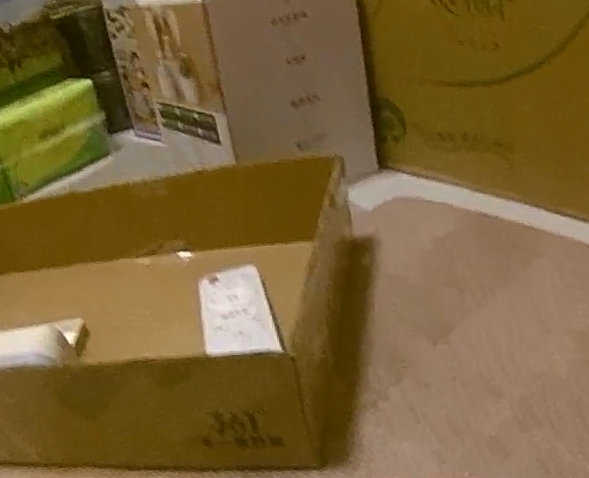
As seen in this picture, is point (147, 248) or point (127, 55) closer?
point (147, 248)

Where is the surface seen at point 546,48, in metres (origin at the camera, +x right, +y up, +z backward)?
(0.163, 0.133, -0.407)

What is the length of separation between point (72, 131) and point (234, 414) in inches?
21.09

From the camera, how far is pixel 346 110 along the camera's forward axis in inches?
21.07

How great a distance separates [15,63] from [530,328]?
24.90 inches

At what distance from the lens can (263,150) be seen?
500 mm

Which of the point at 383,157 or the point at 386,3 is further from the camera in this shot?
the point at 383,157

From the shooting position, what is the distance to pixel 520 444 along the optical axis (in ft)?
0.89

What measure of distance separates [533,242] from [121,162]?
472 mm

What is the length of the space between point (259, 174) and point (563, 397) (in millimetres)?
247

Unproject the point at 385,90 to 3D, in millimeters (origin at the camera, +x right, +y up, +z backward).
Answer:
(73, 124, -536)

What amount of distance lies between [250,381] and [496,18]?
310 millimetres

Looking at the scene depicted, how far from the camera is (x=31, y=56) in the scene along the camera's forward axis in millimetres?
716

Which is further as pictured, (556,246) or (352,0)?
(352,0)

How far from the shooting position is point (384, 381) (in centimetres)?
32.9

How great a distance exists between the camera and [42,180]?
0.70 meters

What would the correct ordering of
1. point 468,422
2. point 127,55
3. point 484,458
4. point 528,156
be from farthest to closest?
point 127,55, point 528,156, point 468,422, point 484,458

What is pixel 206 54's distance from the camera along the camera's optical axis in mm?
458

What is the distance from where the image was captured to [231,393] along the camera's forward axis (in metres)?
0.27

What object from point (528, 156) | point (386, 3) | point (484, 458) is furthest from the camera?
point (386, 3)

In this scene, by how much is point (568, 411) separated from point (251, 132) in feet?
1.00

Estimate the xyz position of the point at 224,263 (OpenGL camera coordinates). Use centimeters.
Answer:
(-4.9, -1.6, -46.2)

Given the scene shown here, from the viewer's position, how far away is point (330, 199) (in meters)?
0.38
